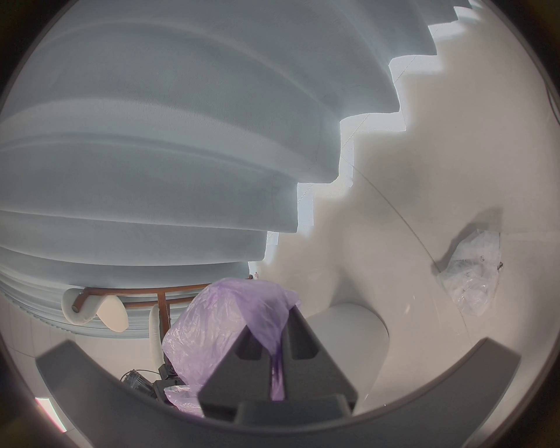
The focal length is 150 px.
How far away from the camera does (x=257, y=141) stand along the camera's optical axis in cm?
18.7

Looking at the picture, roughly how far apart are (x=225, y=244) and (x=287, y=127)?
37.1 centimetres

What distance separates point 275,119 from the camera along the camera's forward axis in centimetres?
19.5

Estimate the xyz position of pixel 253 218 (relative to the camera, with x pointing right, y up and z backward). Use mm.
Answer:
(-58, 14, -332)

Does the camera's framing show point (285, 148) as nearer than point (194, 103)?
No

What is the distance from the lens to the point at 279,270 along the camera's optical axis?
514 mm

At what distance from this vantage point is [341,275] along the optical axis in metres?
0.34

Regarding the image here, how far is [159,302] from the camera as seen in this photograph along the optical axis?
43.2 centimetres

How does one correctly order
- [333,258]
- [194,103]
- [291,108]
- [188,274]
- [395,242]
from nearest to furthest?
[194,103]
[291,108]
[395,242]
[333,258]
[188,274]

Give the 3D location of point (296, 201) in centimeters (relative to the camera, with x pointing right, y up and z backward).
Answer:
(4.4, 6.5, -41.6)

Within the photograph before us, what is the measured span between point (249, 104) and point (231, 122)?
0.04m

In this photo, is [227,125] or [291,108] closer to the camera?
[227,125]

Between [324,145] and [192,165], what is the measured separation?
0.26 metres

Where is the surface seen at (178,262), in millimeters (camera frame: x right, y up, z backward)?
(-284, -105, -369)

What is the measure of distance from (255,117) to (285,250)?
0.40 meters

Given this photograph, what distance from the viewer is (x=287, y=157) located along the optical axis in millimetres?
232

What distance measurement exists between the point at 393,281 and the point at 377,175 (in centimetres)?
21.8

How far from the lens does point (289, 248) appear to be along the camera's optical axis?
1.584ft

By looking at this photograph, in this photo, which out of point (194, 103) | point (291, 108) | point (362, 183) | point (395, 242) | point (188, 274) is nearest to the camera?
point (194, 103)

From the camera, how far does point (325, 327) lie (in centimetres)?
21.0

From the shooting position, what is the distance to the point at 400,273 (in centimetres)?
23.4

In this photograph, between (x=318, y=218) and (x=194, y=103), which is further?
(x=318, y=218)

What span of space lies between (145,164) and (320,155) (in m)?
0.32
